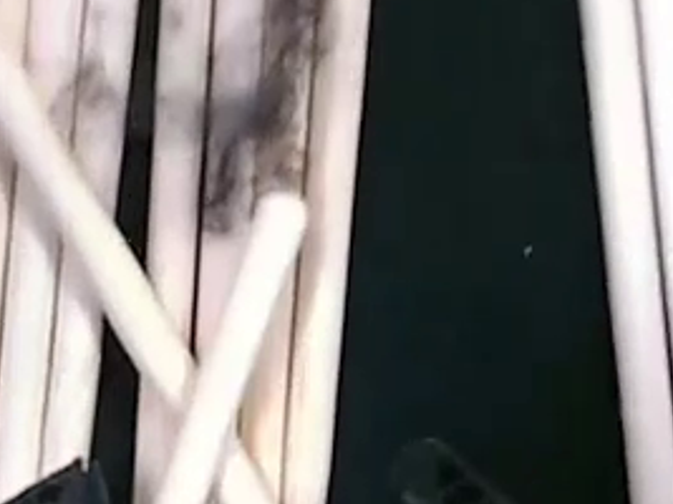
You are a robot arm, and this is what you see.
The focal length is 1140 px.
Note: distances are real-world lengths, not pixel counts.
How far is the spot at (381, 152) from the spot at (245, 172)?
My estimate is 0.6 inches.
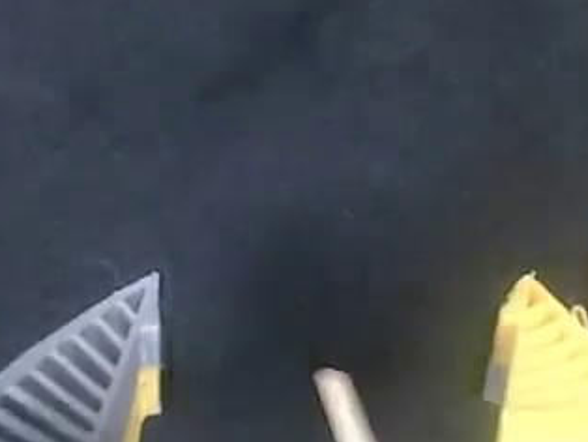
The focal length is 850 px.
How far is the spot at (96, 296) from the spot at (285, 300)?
My estimate is 1.4 inches.
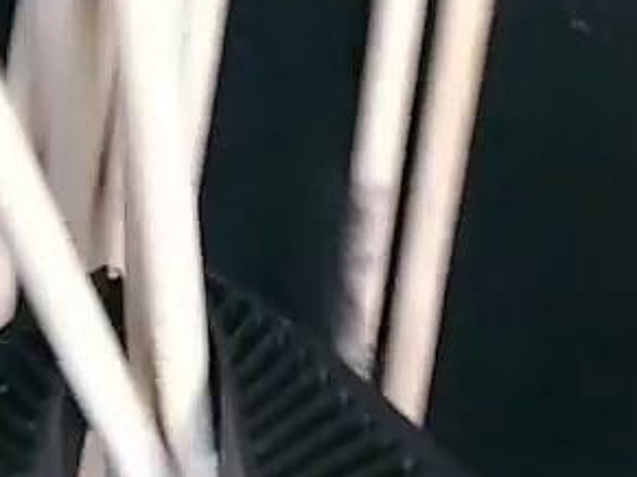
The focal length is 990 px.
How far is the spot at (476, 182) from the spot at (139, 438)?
My estimate is 2.3 inches.
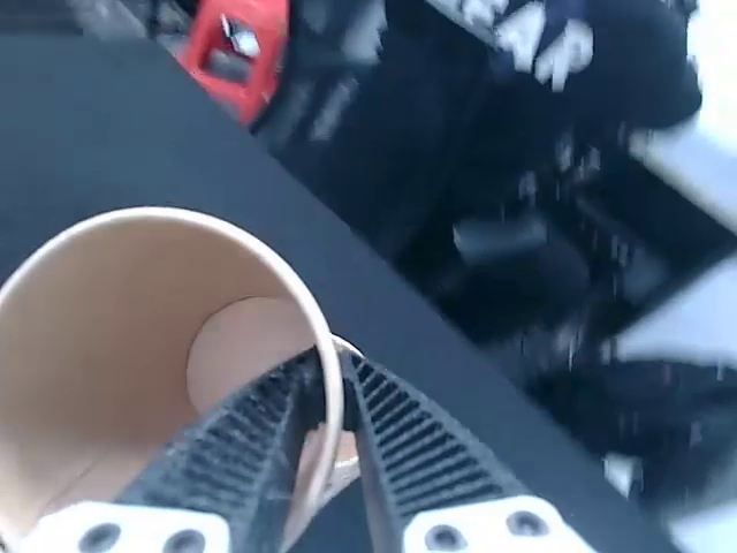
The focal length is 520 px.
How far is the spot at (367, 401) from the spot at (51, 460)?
My estimate is 3.7 inches.
